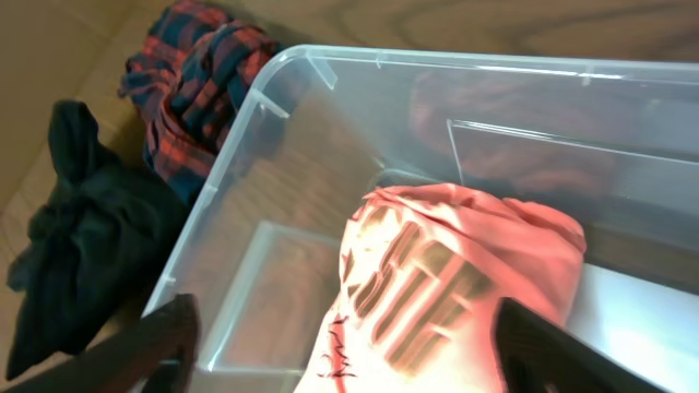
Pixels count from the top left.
> Would the dark garment located at (107, 223) sit on the right once the photo is rotated through 180 degrees?
yes
> After spinning the image half a turn, is the plaid cloth located at (192, 70) on the left-hand side?
no
